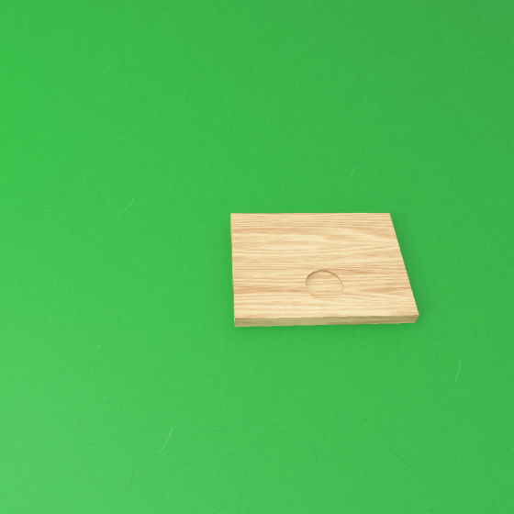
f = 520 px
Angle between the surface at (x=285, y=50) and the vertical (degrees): 90
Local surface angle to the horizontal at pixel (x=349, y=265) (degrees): 0
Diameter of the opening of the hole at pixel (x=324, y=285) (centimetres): 2.9
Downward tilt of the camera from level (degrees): 52
